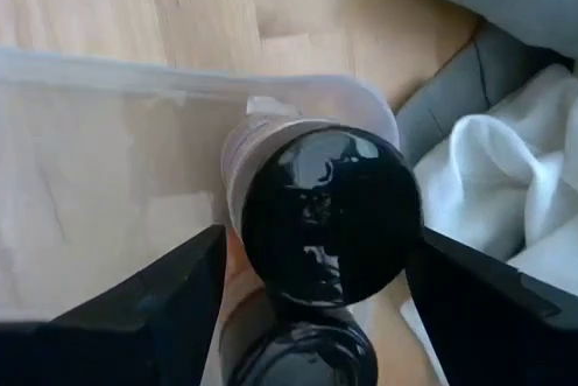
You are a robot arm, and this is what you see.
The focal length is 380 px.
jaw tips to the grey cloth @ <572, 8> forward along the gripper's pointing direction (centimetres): 6
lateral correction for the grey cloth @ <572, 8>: right
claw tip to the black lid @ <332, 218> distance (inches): 1
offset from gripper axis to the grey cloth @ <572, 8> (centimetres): 10 to the right; 7 up
